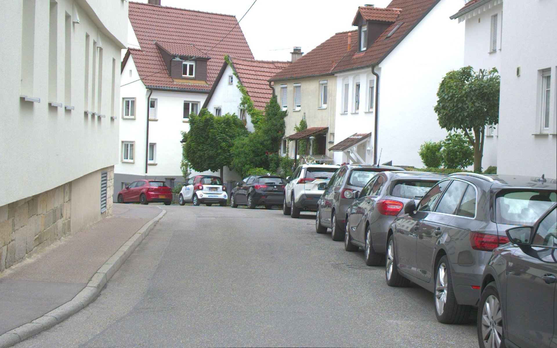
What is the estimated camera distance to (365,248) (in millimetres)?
16844

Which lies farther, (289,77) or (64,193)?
(289,77)

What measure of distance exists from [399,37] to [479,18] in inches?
290

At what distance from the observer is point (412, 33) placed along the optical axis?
133 feet

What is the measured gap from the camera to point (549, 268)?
6.10m

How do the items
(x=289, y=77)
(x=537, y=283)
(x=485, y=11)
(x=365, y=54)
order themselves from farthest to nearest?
(x=289, y=77) > (x=365, y=54) > (x=485, y=11) > (x=537, y=283)

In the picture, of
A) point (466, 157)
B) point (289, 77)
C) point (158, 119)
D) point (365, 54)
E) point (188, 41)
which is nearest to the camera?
point (466, 157)

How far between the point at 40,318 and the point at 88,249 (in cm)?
627

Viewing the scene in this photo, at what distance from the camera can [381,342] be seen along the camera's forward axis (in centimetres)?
838

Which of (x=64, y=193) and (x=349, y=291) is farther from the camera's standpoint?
(x=64, y=193)

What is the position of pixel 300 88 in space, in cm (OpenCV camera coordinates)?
(119, -412, 5042)

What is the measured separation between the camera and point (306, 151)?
5019 centimetres

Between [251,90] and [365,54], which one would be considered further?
[251,90]

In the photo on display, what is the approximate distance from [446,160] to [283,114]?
786 inches

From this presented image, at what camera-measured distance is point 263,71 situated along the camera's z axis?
2290 inches

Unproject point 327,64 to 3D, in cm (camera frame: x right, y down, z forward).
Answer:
(252, -520, 4905)

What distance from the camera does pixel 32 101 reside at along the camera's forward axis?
11.5m

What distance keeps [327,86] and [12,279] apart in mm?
37039

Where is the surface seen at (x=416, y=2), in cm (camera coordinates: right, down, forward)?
(629, -751, 4470)

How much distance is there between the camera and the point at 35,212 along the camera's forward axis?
12960mm

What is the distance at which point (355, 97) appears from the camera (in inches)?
1760

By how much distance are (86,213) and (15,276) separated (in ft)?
22.4

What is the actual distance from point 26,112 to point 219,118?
141 feet
